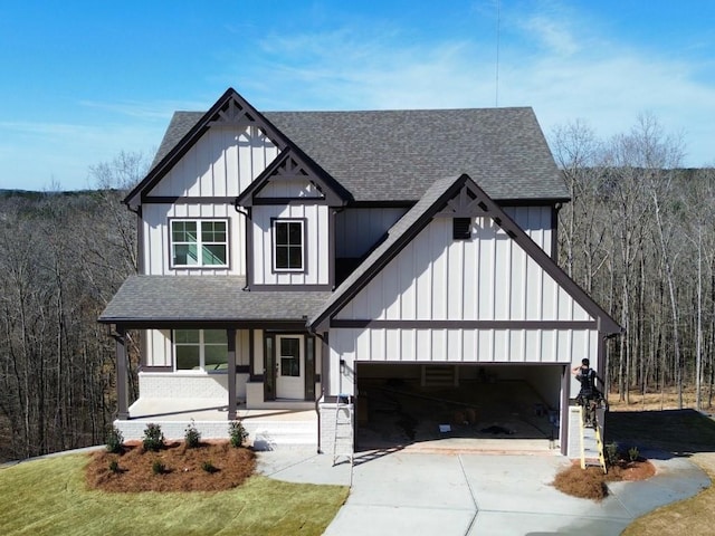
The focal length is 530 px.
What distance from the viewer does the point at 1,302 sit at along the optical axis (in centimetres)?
2853

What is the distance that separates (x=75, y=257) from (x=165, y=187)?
1976 cm

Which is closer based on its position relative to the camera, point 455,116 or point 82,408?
point 455,116

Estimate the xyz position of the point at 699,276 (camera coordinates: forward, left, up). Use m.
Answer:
(24.42, -15.91, -0.39)

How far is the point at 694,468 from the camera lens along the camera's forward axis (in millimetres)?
12875

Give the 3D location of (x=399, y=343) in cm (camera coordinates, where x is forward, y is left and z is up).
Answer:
(1306, -104, -187)

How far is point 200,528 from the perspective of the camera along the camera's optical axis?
9906 mm

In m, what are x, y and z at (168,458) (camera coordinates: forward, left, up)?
(13.17, 4.74, -4.77)

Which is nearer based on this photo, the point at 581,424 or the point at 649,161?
the point at 581,424

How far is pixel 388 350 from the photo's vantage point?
13.1 metres

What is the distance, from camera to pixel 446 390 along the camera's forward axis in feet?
61.8

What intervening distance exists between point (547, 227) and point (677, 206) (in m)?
23.3

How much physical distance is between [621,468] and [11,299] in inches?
1164

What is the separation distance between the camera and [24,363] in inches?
1107

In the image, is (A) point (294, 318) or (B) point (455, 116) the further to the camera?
(B) point (455, 116)

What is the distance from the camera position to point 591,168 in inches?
1184

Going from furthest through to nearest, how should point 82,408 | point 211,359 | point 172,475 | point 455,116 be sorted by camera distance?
1. point 82,408
2. point 455,116
3. point 211,359
4. point 172,475

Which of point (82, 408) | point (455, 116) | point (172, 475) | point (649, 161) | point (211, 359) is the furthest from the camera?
point (82, 408)

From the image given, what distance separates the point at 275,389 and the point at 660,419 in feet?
44.3

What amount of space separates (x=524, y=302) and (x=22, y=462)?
14.1 m

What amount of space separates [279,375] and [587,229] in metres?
20.7

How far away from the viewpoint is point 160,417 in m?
15.0

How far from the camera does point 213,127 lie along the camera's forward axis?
630 inches
